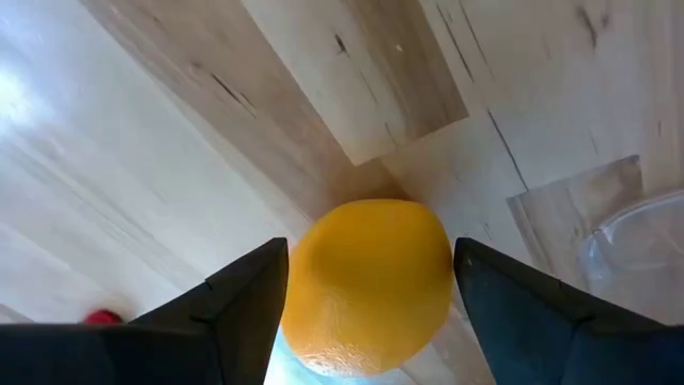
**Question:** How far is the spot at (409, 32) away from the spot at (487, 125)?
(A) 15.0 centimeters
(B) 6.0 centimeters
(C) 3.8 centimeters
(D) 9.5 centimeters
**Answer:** C

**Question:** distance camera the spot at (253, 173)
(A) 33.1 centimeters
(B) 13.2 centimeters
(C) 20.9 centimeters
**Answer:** B

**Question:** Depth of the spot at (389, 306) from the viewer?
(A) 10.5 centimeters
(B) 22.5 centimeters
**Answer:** A

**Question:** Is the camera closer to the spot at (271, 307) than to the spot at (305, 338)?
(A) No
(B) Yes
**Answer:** B

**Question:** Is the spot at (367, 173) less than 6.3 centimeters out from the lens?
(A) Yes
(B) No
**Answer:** B

